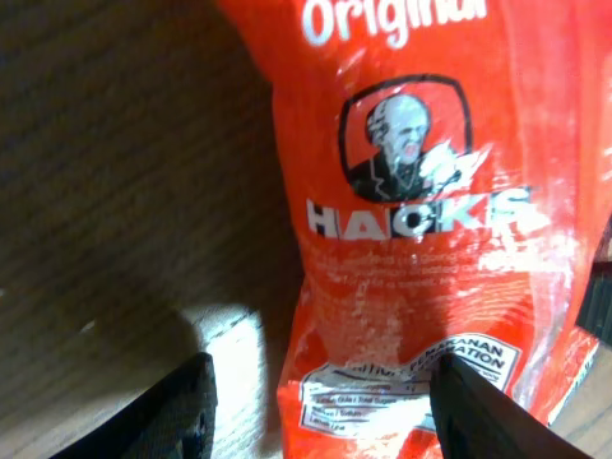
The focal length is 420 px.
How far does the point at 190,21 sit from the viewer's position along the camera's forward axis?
0.079 meters

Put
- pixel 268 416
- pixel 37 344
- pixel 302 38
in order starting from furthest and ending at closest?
pixel 268 416, pixel 37 344, pixel 302 38

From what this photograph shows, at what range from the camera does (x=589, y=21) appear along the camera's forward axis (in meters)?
0.070

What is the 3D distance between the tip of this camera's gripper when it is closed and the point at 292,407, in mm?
9

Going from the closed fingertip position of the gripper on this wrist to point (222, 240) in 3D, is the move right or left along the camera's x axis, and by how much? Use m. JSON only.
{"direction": "left", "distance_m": 0.021}

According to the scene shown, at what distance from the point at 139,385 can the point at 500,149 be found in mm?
91

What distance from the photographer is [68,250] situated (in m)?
0.083

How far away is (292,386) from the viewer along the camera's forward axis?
0.303ft

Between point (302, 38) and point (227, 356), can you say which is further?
point (227, 356)

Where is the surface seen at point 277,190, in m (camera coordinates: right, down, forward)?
(-0.006, -0.009, 0.095)

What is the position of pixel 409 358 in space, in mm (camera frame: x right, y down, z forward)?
(22, 27, 85)

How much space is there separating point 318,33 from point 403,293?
0.047 metres

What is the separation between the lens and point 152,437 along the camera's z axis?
6.3 cm

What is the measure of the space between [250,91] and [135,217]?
1.38 inches

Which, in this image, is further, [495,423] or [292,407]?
[292,407]

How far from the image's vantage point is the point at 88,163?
8.0 centimetres

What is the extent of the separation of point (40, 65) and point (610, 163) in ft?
0.359

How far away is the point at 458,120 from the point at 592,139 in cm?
3.3

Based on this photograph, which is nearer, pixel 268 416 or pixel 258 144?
pixel 258 144

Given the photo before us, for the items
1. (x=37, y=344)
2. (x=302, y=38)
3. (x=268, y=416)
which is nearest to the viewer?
(x=302, y=38)

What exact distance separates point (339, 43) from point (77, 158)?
0.175 ft

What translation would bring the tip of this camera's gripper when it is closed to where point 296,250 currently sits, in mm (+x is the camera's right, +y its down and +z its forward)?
(-5, -29, 5)

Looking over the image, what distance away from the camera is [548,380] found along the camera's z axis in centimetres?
10.0

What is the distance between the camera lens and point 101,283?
0.087 metres

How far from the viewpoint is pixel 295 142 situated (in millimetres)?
70

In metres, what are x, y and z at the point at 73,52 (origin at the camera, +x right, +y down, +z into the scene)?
(-0.041, -0.031, 0.074)
